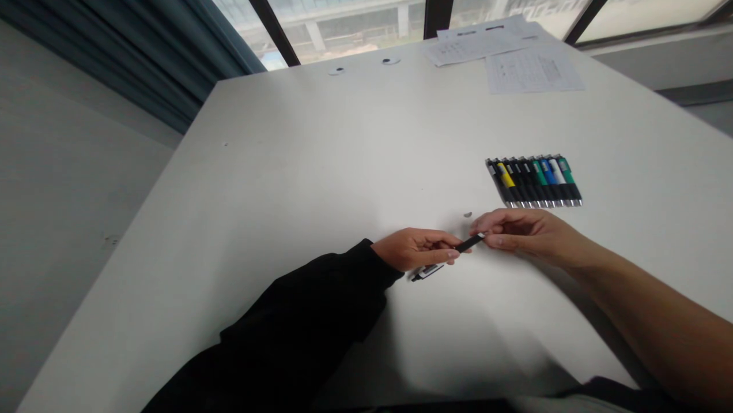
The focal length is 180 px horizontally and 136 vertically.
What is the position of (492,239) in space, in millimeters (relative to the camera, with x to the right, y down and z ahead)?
(144, 51, 194)

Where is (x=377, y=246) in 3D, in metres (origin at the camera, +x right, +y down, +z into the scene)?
(0.016, 0.071, 0.242)

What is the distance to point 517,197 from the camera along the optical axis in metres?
0.293

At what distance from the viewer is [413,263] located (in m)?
0.215

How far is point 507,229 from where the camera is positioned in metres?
0.236

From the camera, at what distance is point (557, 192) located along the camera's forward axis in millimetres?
283

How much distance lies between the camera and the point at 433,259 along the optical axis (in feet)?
0.693

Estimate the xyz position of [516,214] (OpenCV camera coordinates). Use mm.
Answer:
(185, 14, 207)

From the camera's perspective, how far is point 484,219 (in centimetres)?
21.4

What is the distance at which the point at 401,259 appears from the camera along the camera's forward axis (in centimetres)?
21.8

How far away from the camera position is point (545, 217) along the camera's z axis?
0.643ft

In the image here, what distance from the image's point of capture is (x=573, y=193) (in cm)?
27.6

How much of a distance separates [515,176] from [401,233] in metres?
0.271

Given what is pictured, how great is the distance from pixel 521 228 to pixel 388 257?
0.606 ft
